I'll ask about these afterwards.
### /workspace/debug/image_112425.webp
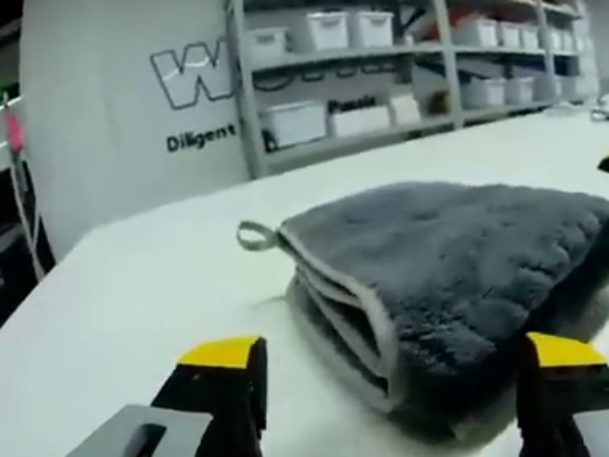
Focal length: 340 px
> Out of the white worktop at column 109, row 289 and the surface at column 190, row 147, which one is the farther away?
the surface at column 190, row 147
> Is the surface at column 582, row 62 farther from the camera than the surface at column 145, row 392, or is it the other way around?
the surface at column 582, row 62
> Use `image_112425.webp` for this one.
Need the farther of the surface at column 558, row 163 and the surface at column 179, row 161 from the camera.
the surface at column 179, row 161
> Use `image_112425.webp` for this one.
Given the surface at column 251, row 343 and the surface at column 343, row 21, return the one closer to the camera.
the surface at column 251, row 343
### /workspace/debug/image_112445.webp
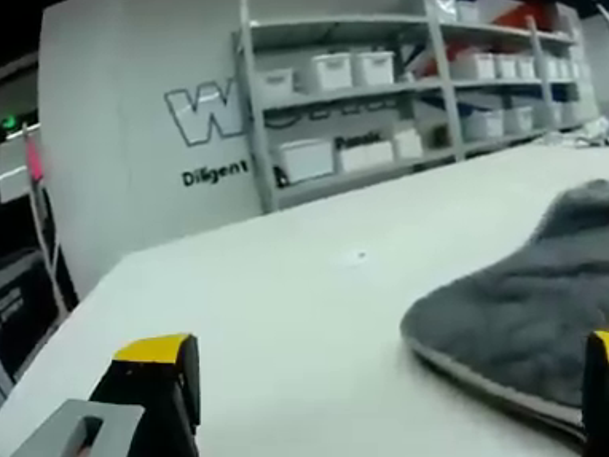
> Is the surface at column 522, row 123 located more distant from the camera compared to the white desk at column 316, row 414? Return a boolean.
true
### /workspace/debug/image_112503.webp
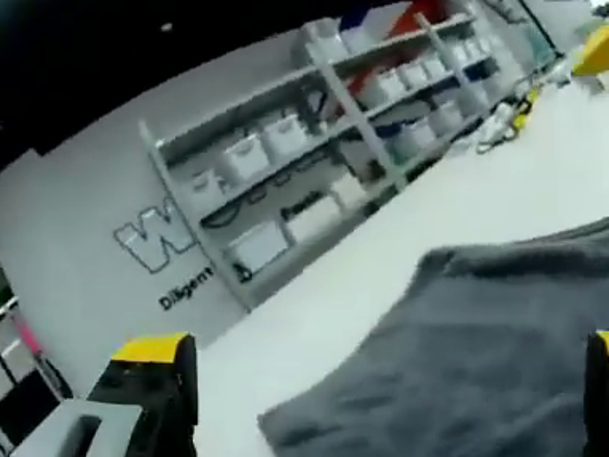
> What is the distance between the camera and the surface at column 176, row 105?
roughly 280.4 centimeters
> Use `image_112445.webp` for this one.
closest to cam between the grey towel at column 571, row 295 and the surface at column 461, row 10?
the grey towel at column 571, row 295
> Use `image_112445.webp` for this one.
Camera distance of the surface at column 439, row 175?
roughly 97.3 centimeters
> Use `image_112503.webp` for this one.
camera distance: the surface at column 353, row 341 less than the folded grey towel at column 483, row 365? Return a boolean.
false
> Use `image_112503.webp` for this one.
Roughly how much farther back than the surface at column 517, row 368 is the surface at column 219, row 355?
roughly 67.9 centimeters
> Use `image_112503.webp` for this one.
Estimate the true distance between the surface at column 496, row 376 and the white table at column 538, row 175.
roughly 46.5 centimeters
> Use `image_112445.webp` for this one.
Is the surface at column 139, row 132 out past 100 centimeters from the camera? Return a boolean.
true
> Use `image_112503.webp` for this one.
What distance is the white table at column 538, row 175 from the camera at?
roughly 50.9 centimeters
